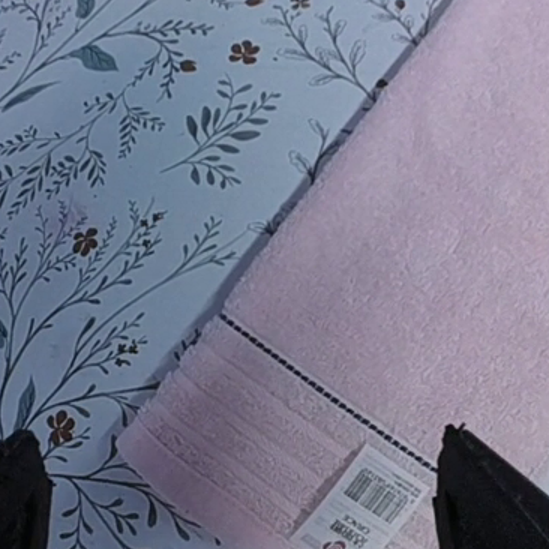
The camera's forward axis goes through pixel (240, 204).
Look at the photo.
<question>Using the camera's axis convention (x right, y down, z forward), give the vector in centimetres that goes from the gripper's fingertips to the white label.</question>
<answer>(5.2, 6.1, 7.7)</answer>
